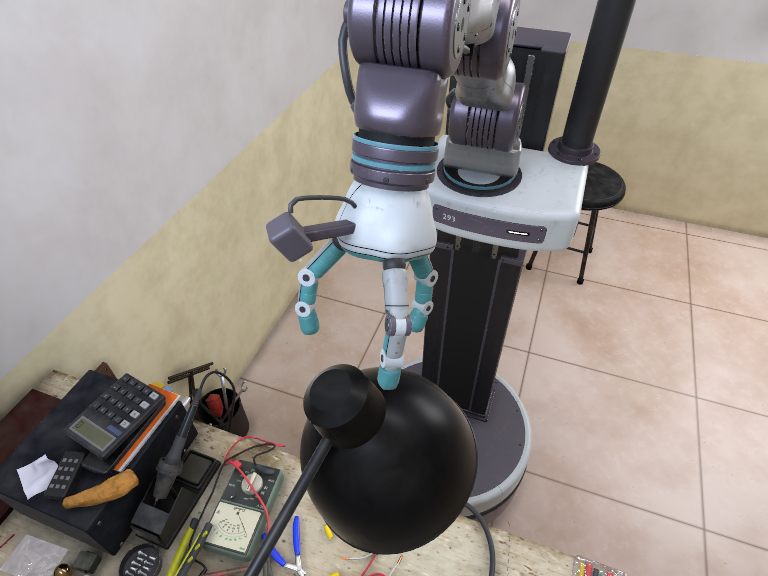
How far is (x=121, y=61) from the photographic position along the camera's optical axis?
1.131 m

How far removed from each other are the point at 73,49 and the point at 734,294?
2.544 meters

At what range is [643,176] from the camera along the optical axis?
254.7cm

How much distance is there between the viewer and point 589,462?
68.57 inches

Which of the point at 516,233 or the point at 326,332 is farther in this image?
the point at 326,332

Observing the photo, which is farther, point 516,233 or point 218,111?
point 218,111

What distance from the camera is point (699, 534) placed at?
1577 mm

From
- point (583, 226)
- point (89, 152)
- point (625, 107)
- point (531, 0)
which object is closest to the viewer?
point (89, 152)

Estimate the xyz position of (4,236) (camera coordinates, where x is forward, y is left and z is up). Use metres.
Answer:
(0.977, 0.717, 0.097)

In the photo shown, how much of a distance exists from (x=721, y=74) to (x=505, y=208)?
194.6 centimetres

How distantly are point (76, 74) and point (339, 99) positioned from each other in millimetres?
1339

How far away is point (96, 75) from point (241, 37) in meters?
0.544

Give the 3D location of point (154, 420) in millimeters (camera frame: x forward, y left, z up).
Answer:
(912, 405, -234)

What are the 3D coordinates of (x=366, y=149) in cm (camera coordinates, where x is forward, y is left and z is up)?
(33.5, 1.1, 9.0)

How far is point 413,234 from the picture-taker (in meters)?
0.350

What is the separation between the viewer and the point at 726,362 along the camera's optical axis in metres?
2.022

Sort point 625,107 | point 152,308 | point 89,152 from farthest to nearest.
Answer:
point 625,107
point 152,308
point 89,152

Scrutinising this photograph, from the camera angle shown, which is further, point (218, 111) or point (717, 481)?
point (717, 481)

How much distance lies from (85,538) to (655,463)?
1.670 metres

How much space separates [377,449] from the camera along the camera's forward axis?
43.0cm

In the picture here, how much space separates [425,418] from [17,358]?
1.001 meters

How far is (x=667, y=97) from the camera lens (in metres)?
2.269

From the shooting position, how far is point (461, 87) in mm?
636
